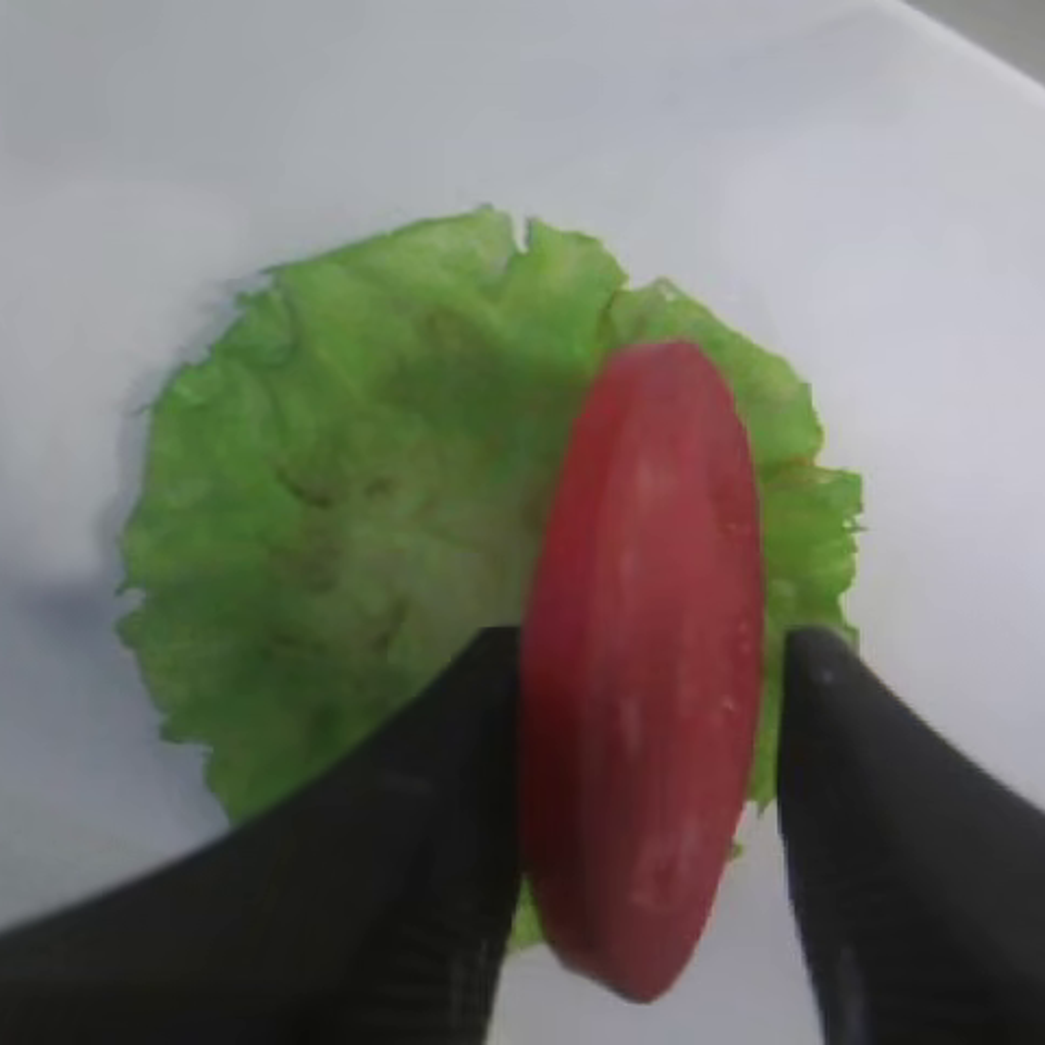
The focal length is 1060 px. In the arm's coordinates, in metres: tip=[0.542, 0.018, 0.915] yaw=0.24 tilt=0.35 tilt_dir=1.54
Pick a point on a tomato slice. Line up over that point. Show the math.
Tomato slice: pixel (643, 752)
Going straight down, the gripper lands at: (662, 707)
Gap right in the image ≈ -0.003 m
Gap up in the image ≈ 0.000 m
Image right, in the arm's axes = (cos(yaw), sin(yaw)) = (cos(0.24), sin(0.24)) = (0.971, 0.238)
Image up, in the arm's axes = (-sin(yaw), cos(yaw)) = (-0.238, 0.971)
Move = gap right * image right + gap up * image up = -0.003 * (0.971, 0.238) + 0.000 * (-0.238, 0.971) = (-0.003, -0.001) m
Goal = tip + move = (0.542, 0.018) + (-0.003, -0.001) = (0.539, 0.017) m
Distance to move = sqrt((-0.003)^2 + (-0.001)^2) = 0.003 m
Lined up already (within 0.02 m)? 0.003 < 0.02, so yes
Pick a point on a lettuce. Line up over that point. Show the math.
Lettuce: pixel (336, 567)
Going straight down, the gripper lands at: (662, 707)
Gap right in the image ≈ -0.047 m
Gap up in the image ≈ 0.009 m
Image right, in the arm's axes = (cos(yaw), sin(yaw)) = (cos(0.24), sin(0.24)) = (0.971, 0.238)
Image up, in the arm's axes = (-sin(yaw), cos(yaw)) = (-0.238, 0.971)
Move = gap right * image right + gap up * image up = -0.047 * (0.971, 0.238) + 0.009 * (-0.238, 0.971) = (-0.048, -0.002) m
Goal = tip + move = (0.542, 0.018) + (-0.048, -0.002) = (0.494, 0.016) m
Distance to move = sqrt((-0.048)^2 + (-0.002)^2) = 0.048 m
Lined up already (within 0.02 m)? 0.048 >= 0.02, so no
